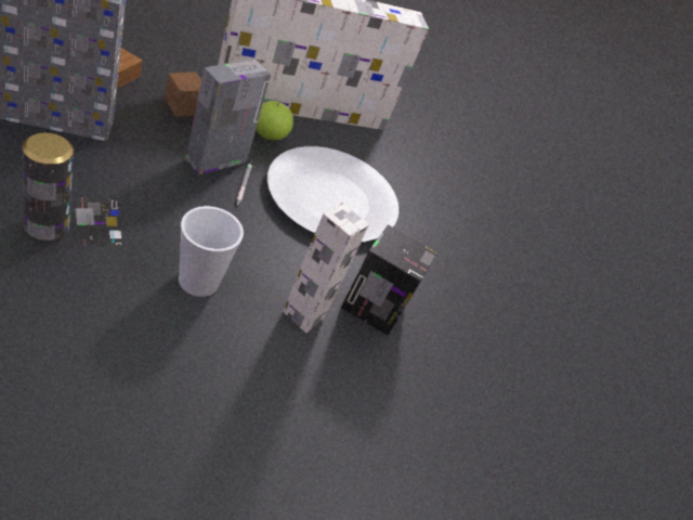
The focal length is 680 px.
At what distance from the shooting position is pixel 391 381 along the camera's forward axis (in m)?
0.87

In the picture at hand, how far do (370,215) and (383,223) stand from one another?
29 mm

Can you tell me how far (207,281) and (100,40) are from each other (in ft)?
1.15

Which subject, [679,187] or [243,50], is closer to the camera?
[243,50]

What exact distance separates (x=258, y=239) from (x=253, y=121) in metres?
0.18

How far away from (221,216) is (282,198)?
7.52 inches

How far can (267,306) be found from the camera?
0.89 m

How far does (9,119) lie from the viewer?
0.97m

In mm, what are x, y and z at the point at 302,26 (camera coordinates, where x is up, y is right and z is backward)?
(371, -70, -1078)

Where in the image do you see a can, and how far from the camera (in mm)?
(47,185), 780 mm

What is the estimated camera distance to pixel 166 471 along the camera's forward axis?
2.296ft

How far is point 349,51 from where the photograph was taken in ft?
3.70

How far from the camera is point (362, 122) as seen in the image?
1244 mm

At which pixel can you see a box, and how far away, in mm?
(388, 278), 864 mm

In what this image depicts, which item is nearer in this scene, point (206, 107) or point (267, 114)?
point (206, 107)

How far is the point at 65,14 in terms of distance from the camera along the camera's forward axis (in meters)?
0.86

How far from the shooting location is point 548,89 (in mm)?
1615

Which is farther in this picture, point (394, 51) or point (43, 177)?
point (394, 51)

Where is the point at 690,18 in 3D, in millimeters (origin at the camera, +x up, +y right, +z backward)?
(843, 1202, -2373)
